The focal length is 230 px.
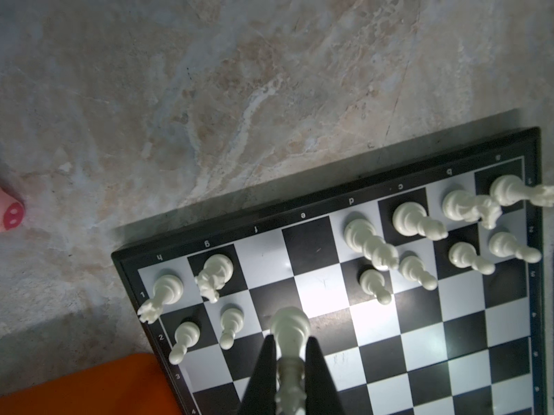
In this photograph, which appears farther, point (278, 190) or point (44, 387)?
point (44, 387)

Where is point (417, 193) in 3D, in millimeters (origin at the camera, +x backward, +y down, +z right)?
(-144, -8, 89)

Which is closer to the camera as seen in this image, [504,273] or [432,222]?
[432,222]

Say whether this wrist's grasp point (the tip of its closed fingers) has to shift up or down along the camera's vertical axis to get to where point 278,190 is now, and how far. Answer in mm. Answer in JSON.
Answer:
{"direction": "up", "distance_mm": 64}

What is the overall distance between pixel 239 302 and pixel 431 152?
0.163m

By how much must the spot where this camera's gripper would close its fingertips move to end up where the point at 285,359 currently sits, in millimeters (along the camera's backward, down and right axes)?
(2, 3, 0)

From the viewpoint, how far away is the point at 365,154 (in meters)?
0.157

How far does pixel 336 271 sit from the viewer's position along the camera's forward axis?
0.505 feet

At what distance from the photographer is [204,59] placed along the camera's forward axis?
148 millimetres

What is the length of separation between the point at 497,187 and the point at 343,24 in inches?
5.26

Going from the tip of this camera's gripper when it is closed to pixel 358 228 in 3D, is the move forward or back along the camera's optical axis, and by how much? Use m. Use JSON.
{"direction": "forward", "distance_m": 0.046}

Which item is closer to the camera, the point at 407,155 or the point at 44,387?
the point at 407,155

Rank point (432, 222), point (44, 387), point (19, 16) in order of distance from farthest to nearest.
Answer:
point (44, 387), point (19, 16), point (432, 222)

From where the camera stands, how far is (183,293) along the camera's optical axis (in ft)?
0.517

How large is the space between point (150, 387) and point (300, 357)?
0.454 ft

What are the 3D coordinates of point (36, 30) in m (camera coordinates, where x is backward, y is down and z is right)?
(-0.146, -0.096, -0.139)

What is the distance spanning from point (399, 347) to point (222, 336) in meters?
0.127

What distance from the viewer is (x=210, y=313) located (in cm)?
16.0

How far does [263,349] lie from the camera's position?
8.4 cm

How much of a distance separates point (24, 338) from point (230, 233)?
0.596 feet

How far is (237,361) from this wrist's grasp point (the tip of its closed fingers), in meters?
0.095

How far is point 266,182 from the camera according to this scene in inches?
6.33

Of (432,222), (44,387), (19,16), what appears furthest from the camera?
(44,387)

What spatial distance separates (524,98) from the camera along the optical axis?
150 millimetres

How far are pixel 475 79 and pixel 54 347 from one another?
35.0 centimetres

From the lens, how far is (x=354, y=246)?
14.1 cm

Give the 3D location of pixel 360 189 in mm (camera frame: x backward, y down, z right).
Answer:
(-144, -10, 52)
